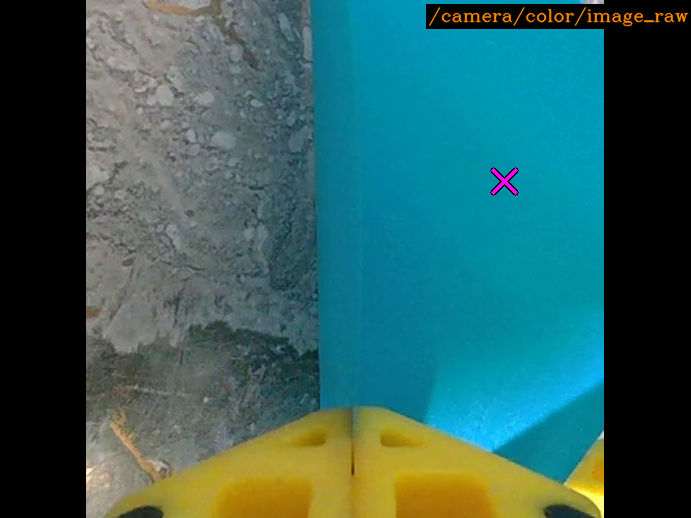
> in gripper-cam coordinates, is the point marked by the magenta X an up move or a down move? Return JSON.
{"estimate": "up"}
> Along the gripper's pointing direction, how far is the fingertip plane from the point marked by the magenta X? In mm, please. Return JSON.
{"estimate_mm": 43}
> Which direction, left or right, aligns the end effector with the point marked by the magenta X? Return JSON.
{"estimate": "right"}
